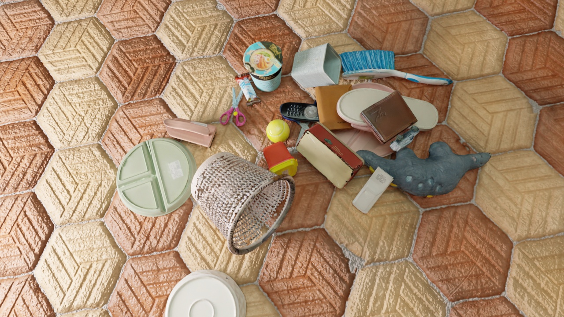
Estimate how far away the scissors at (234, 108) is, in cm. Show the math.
Opposite edges: (234, 88), (234, 123)
Real span parallel to the image plane ~ 10.1 cm
Span in pixels = 123 - 88 = 35 px
Focal length ~ 400 px
Distance from the camera = focal length * real span / span in pixels = 400 * 10.1 / 35 = 115.4 cm
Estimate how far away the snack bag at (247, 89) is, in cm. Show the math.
Opposite edges: (241, 74), (253, 103)
Real span parallel to the image plane ~ 9.3 cm
Span in pixels = sqrt((253 - 241)**2 + (103 - 74)**2) = 31 px
Distance from the camera = focal length * real span / span in pixels = 400 * 9.3 / 31 = 120.0 cm
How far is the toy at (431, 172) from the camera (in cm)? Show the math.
Opposite edges: (368, 166), (489, 153)
Real span parallel to the image plane ~ 30.9 cm
Span in pixels = sqrt((489 - 368)**2 + (166 - 153)**2) = 122 px
Distance from the camera = focal length * real span / span in pixels = 400 * 30.9 / 122 = 101.3 cm
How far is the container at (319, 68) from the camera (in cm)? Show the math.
Opposite edges: (292, 65), (341, 65)
Real span parallel to the image plane ~ 13.7 cm
Span in pixels = 341 - 292 = 49 px
Distance from the camera = focal length * real span / span in pixels = 400 * 13.7 / 49 = 111.8 cm
